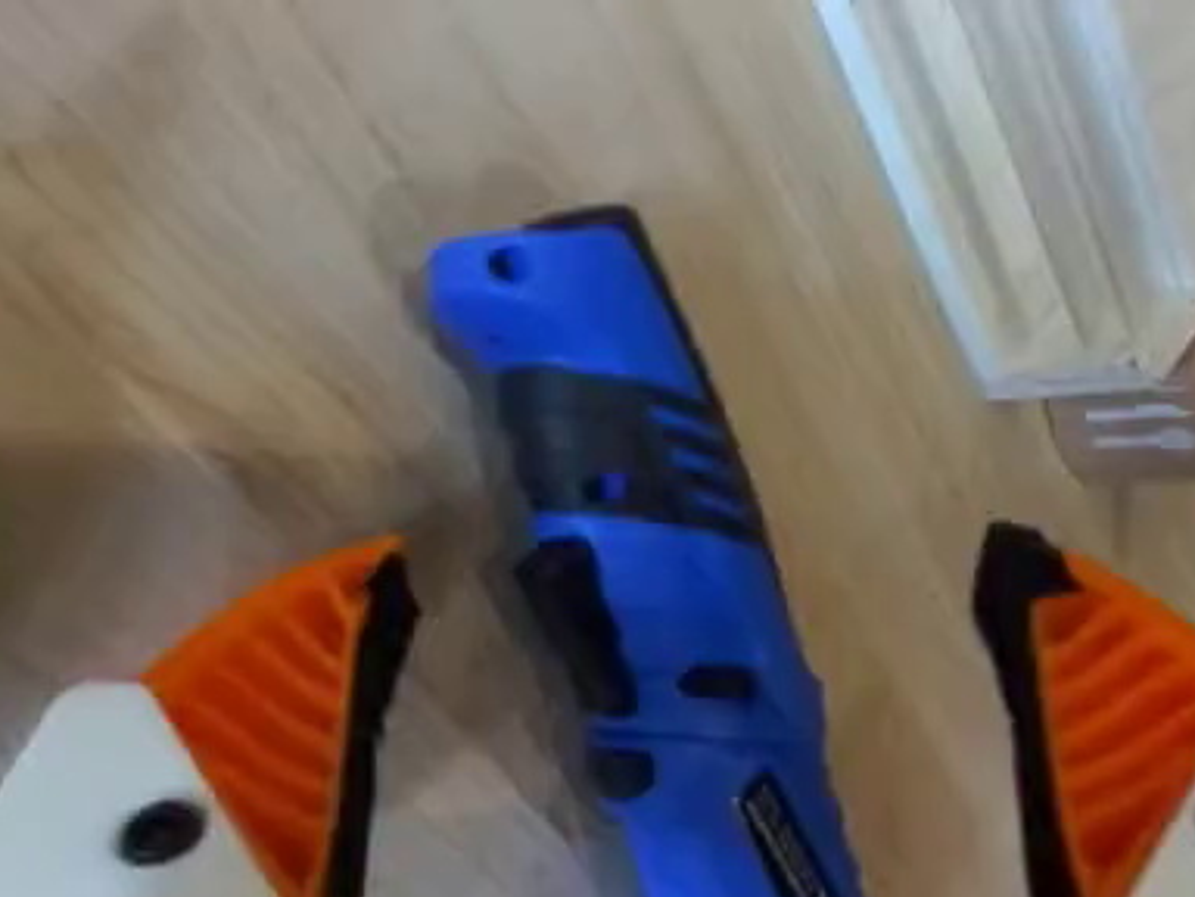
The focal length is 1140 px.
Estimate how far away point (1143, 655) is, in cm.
15.1
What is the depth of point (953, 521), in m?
0.319
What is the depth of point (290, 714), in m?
0.143
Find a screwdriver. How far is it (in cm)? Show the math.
Location: (648, 658)
Edges: (580, 710), (795, 637)
Span in pixels = √((795 − 580)² + (710 − 637)²) = 227 px
True span ≈ 4.2 cm
Depth = focal length × true span ÷ span in pixels = 1140 × 4.2 ÷ 227 = 21.1 cm
